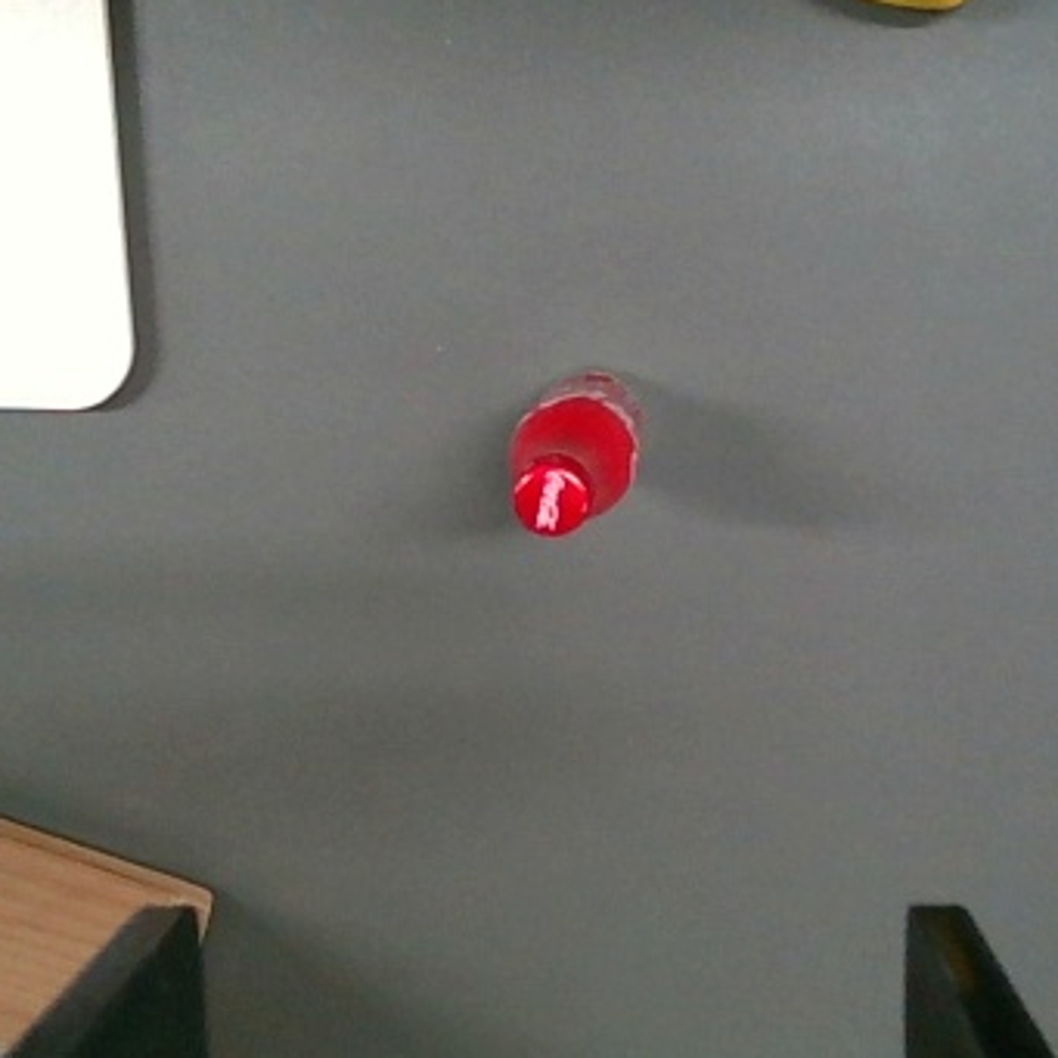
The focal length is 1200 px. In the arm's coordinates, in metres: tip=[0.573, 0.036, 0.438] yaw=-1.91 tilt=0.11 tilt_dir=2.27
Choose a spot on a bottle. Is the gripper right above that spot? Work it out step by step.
Bottle: pixel (572, 460)
Spot straight below the gripper: (650, 422)
Offset right in the image ≈ -0.022 m
Offset up in the image ≈ 0.011 m (measured parallel to the ground, though from here the point appears below the landing spot)
Image right, in the arm's axes = (cos(yaw), sin(yaw)) = (cos(-1.91), sin(-1.91)) = (-0.333, -0.943)
Image up, in the arm's axes = (-sin(yaw), cos(yaw)) = (0.943, -0.333)
Move = offset right · image right + offset up · image up = -0.022 · (-0.333, -0.943) + 0.011 · (0.943, -0.333) = (0.018, 0.017) m
New position = tip + move = (0.573, 0.036) + (0.018, 0.017) = (0.591, 0.053) m
Length of the move = √(0.018² + 0.017²) = 0.025 m
Lined up (within 0.02 m)? 0.025 ≥ 0.02, so no
